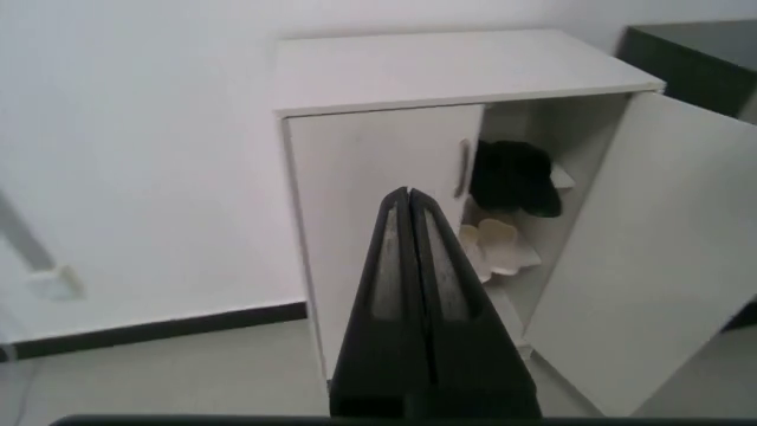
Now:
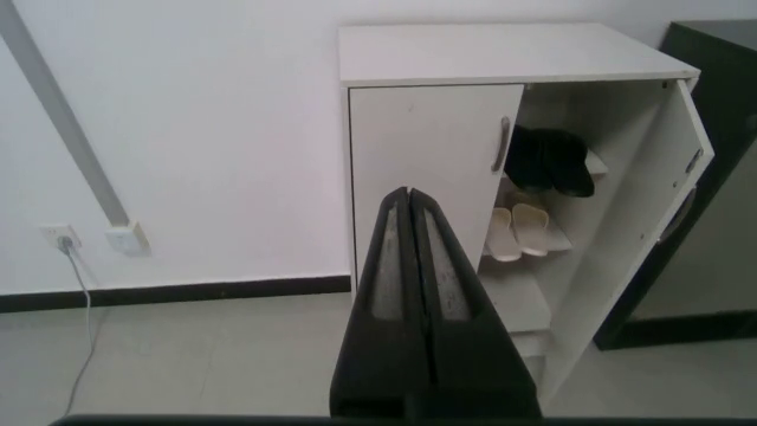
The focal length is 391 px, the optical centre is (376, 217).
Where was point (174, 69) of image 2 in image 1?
[89, 92]
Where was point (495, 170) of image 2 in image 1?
[457, 196]
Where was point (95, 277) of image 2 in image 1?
[18, 327]
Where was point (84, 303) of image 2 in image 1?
[6, 357]
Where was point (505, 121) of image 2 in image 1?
[465, 143]
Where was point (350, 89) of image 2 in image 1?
[288, 118]
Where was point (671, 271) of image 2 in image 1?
hidden
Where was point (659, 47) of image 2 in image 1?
[617, 54]
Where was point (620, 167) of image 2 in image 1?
[586, 181]
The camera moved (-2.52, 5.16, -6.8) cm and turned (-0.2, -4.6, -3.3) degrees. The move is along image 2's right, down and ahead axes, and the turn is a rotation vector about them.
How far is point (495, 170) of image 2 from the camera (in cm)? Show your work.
Match in image 1: (457, 196)
Lens distortion: small
Without the rotation = (457, 196) rotated by (0.2, 4.6, 3.3) degrees = (492, 200)
Parallax in y = 200 − 170 = 30 px
Pixels from centre = 200 − 217 = -17 px
Depth = (focal length × move down − pixels from centre × move ahead) ÷ parallax = (391 × 5.16 − (-17) × (-6.8)) ÷ 30 = (2017.56 − 115.6) ÷ 30 = 1901.96 ÷ 30 = 63.4 cm
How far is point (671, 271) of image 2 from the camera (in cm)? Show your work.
Match in image 1: hidden, so can't triangulate
Depth ≈ 87.6 cm
